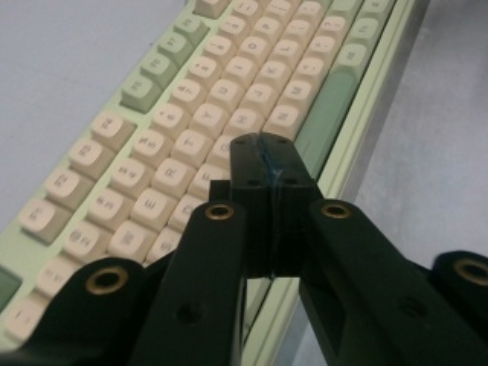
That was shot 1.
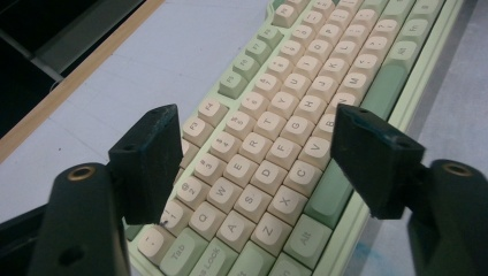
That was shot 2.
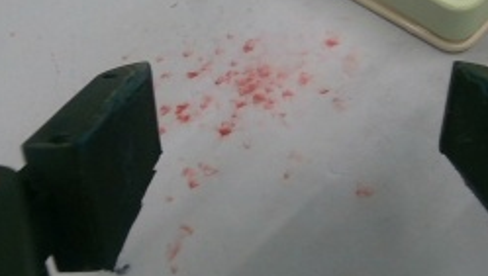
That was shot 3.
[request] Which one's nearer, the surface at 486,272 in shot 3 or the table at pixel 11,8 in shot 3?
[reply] surface at 486,272 in shot 3
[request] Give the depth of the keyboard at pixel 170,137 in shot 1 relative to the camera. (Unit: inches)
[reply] 6.9
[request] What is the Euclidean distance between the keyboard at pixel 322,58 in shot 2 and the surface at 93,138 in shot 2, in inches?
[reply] 9.7
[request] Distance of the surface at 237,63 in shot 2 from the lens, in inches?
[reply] 7.9
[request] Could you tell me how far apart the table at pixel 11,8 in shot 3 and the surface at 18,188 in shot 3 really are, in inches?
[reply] 7.6
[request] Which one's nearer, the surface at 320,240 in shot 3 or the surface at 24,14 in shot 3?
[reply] surface at 320,240 in shot 3
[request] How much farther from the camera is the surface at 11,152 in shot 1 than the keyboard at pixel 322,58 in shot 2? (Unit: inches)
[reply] 1.5
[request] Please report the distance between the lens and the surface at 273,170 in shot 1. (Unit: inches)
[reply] 3.7
